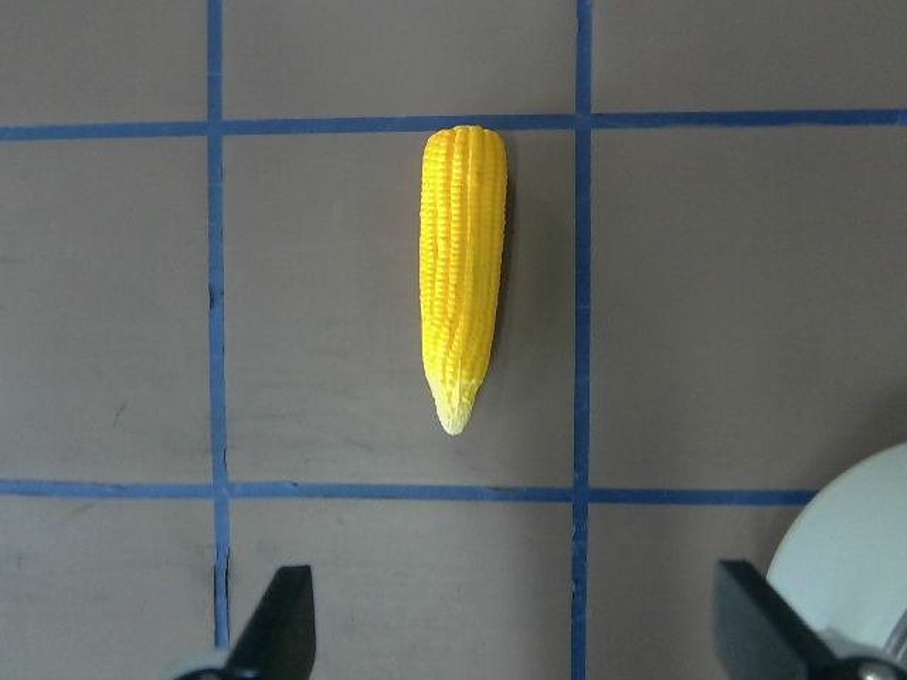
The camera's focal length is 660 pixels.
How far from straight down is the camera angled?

5 degrees.

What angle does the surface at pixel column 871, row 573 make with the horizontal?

84 degrees.

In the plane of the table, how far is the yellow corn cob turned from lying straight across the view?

90 degrees.

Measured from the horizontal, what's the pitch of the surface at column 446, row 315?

10 degrees.

